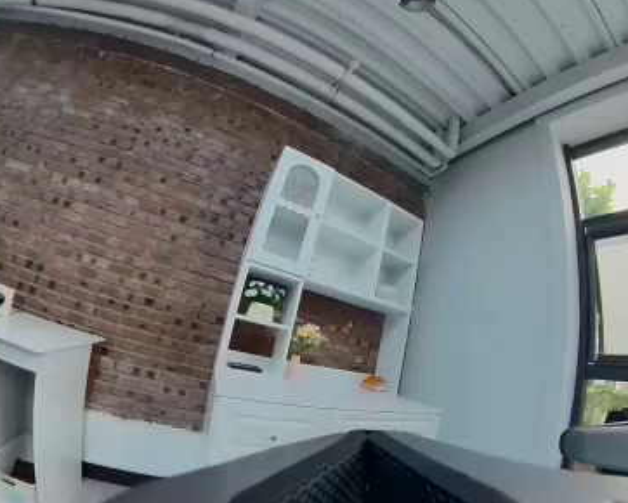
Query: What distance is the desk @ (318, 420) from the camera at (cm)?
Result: Around 79.0 centimetres.
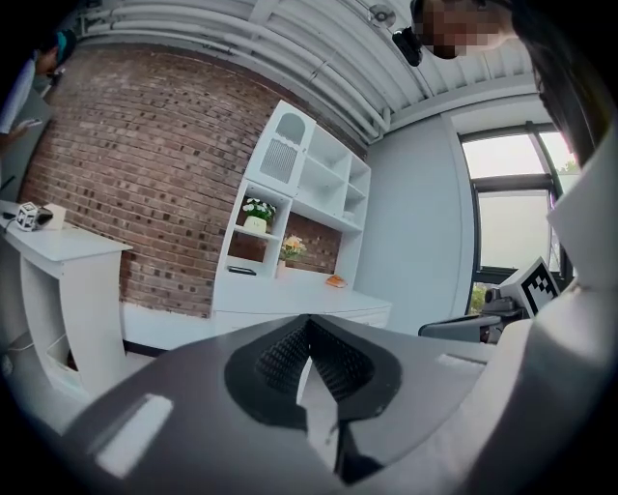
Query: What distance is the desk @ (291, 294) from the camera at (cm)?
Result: Around 65.0 centimetres.
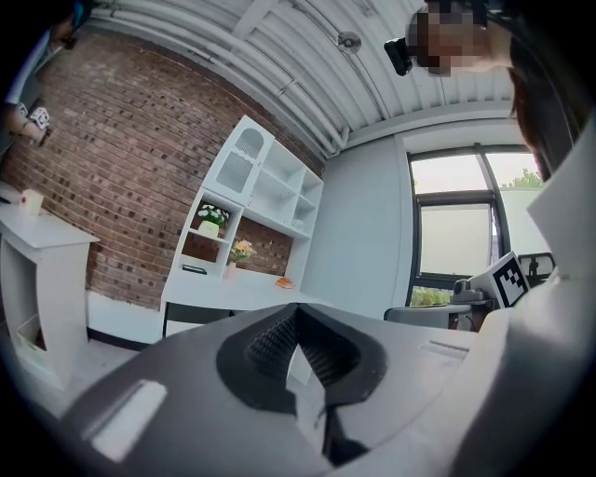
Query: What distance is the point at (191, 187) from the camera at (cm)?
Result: Around 88.7 centimetres.
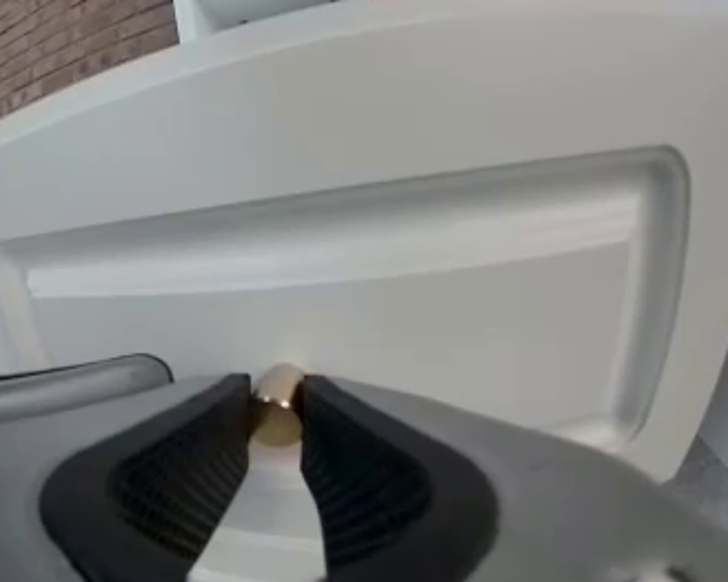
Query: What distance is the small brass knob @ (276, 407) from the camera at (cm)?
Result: Around 10.9 centimetres.
